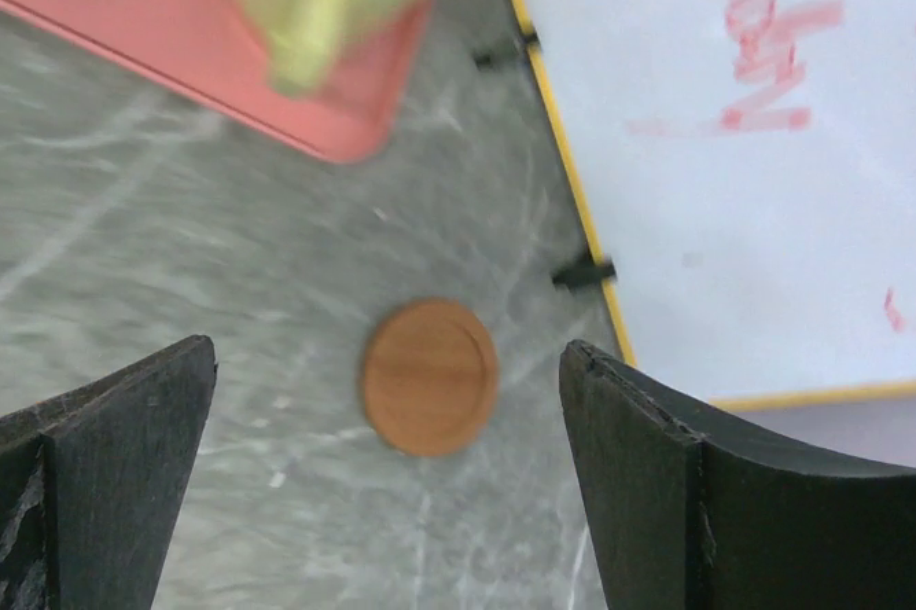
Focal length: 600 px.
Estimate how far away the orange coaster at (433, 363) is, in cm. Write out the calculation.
Real size ≈ 8.9 cm
Edges: (429, 300), (429, 455)
Apparent size = 455 − 300 = 155 px
Depth = focal length × real size ÷ apparent size = 600 × 8.9 ÷ 155 = 34.5 cm
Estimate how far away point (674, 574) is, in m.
0.084
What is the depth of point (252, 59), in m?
0.304
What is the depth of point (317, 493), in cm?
31.6
